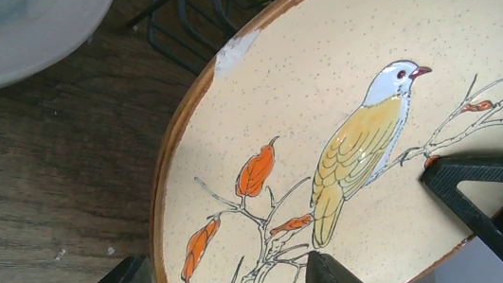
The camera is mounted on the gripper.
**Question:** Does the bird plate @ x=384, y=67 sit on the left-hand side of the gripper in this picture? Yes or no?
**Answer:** No.

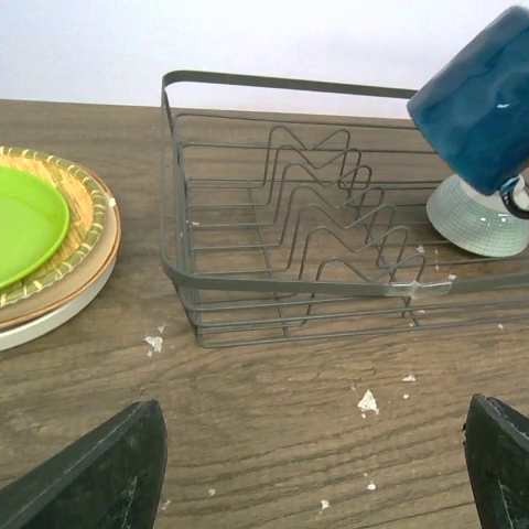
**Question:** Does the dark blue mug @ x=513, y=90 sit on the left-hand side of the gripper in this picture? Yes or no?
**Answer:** No.

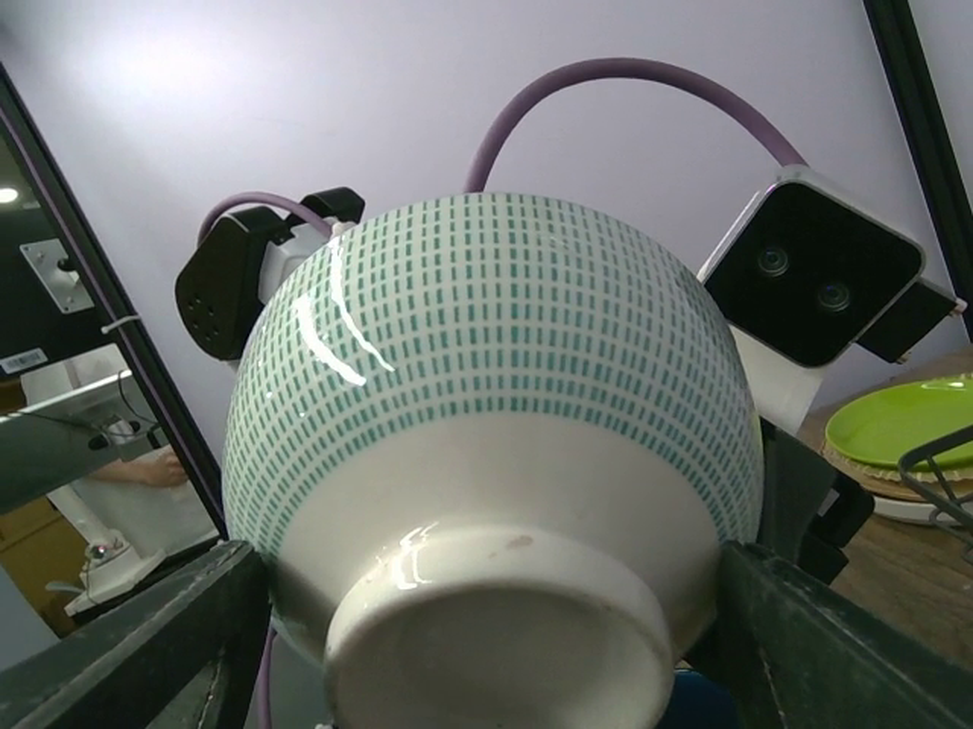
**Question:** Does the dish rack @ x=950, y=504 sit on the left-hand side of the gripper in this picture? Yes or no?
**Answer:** No.

